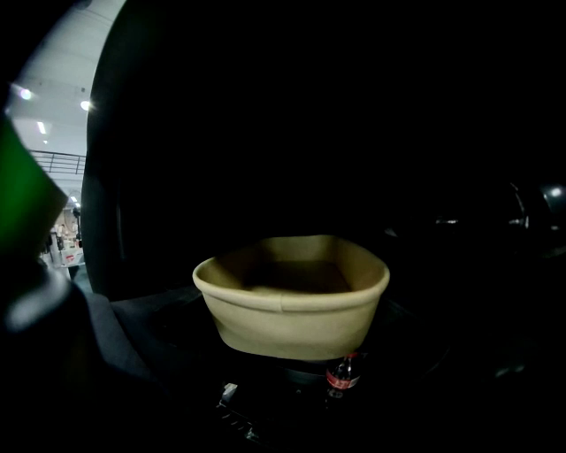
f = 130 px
please estimate depth for the surface at (340,303)
Report lengths in cm. Around 4.3 cm
